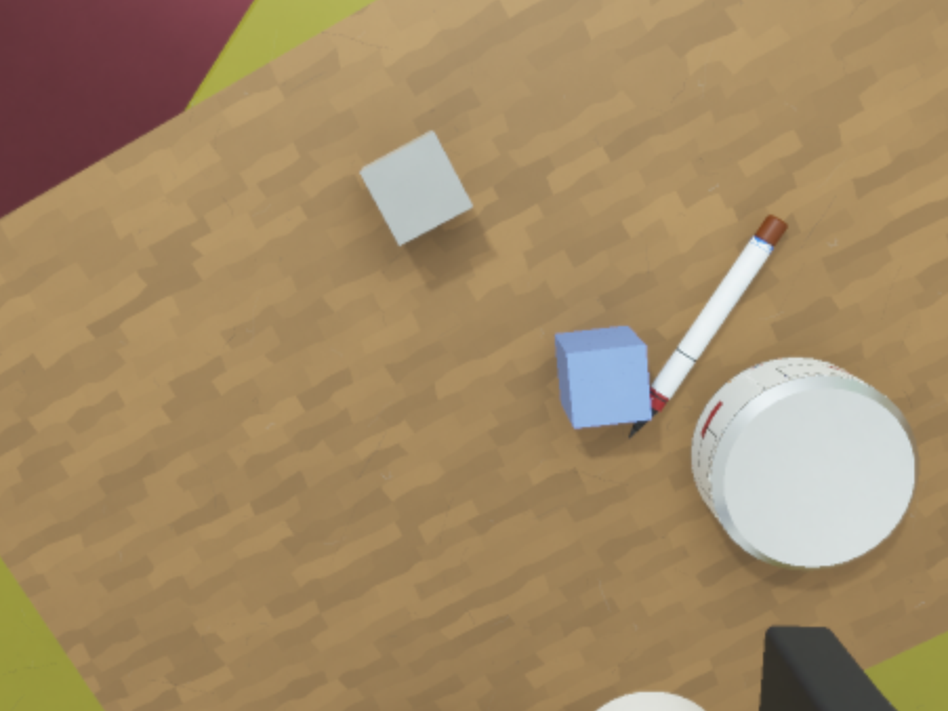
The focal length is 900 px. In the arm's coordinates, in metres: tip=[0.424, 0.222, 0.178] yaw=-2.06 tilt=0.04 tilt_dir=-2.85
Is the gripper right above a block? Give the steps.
Block: pixel (415, 188)
Going straight down, the gripper lands at: (391, 283)
Gap right in the image ≈ 0.010 m
Gap up in the image ≈ 0.044 m
Image right, in the arm's axes = (cos(yaw), sin(yaw)) = (cos(-2.06), sin(-2.06)) = (-0.470, -0.883)
Image up, in the arm's axes = (-sin(yaw), cos(yaw)) = (0.883, -0.470)
Move = gap right × image right + gap up × image up = 0.010 × (-0.470, -0.883) + 0.044 × (0.883, -0.470) = (0.034, -0.030) m
New position = tip + move = (0.424, 0.222) + (0.034, -0.030) = (0.458, 0.192) m
Length of the move = √(0.034² + (-0.030)²) = 0.045 m
Lined up (within 0.02 m)? 0.045 ≥ 0.02, so no
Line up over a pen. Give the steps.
Pen: pixel (713, 314)
Going straight down, the gripper lands at: (391, 283)
Gap right in the image ≈ 0.137 m
Gap up in the image ≈ -0.010 m
Image right, in the arm's axes = (cos(yaw), sin(yaw)) = (cos(-2.06), sin(-2.06)) = (-0.470, -0.883)
Image up, in the arm's axes = (-sin(yaw), cos(yaw)) = (0.883, -0.470)
Move = gap right × image right + gap up × image up = 0.137 × (-0.470, -0.883) + (-0.010) × (0.883, -0.470) = (-0.073, -0.116) m
New position = tip + move = (0.424, 0.222) + (-0.073, -0.116) = (0.351, 0.106) m
Length of the move = √((-0.073)² + (-0.116)²) = 0.137 m
Lined up before moving (within 0.02 m)? 0.137 ≥ 0.02, so no
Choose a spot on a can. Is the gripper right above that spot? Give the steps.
Can: pixel (804, 463)
Going straight down, the gripper lands at: (391, 283)
Gap right in the image ≈ 0.169 m
Gap up in the image ≈ -0.065 m
Image right, in the arm's axes = (cos(yaw), sin(yaw)) = (cos(-2.06), sin(-2.06)) = (-0.470, -0.883)
Image up, in the arm's axes = (-sin(yaw), cos(yaw)) = (0.883, -0.470)
Move = gap right × image right + gap up × image up = 0.169 × (-0.470, -0.883) + (-0.065) × (0.883, -0.470) = (-0.137, -0.119) m
New position = tip + move = (0.424, 0.222) + (-0.137, -0.119) = (0.287, 0.103) m
Length of the move = √((-0.137)² + (-0.119)²) = 0.181 m
Lined up (within 0.02 m)? 0.181 ≥ 0.02, so no
